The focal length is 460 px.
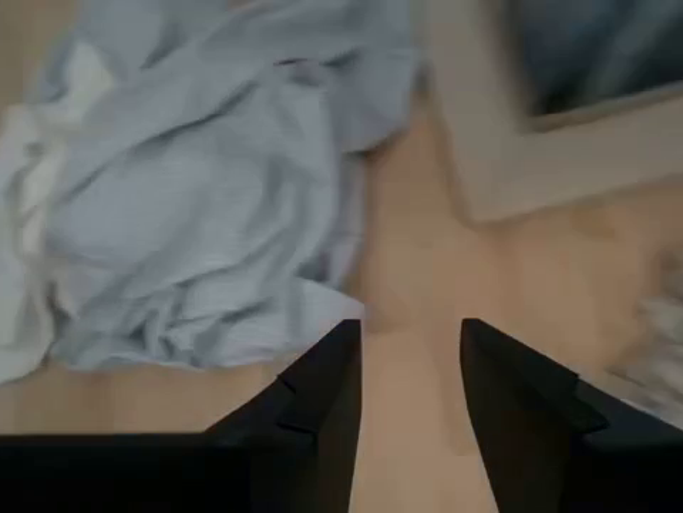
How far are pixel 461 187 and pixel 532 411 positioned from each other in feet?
1.014

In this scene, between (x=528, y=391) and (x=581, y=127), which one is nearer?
(x=528, y=391)

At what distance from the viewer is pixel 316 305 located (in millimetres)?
331

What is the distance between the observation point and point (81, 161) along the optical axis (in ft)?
0.995

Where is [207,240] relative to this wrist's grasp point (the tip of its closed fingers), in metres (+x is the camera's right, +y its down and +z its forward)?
(-0.106, -0.030, 0.207)

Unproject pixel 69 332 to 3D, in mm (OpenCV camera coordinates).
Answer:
(-190, 53, 330)

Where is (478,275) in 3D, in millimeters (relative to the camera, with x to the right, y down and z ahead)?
(106, 15, 349)

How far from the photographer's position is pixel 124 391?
38.1cm

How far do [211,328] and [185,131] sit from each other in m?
0.135

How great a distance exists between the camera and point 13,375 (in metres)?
0.387

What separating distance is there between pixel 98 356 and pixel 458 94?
1.111 feet

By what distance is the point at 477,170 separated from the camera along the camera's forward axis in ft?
1.149

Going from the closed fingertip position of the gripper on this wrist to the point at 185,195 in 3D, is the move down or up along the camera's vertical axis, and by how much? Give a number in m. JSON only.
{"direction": "up", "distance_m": 0.059}

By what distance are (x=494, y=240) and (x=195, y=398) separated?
0.873ft

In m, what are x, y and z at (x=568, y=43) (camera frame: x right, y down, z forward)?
(0.173, -0.162, 0.340)

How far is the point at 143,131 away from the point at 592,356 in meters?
0.356

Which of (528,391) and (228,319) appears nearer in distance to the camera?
(528,391)

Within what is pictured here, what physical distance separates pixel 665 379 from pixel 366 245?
0.238 metres

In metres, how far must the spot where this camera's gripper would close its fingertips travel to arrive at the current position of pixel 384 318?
0.250

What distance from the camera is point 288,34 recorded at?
341mm

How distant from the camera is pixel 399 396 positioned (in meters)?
0.346

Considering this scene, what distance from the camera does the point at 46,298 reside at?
0.348 metres

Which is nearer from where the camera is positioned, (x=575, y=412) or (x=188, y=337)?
(x=575, y=412)

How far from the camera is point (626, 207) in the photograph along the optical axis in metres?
0.340

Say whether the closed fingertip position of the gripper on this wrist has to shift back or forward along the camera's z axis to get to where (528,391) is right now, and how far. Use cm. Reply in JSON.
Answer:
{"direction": "back", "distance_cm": 4.0}
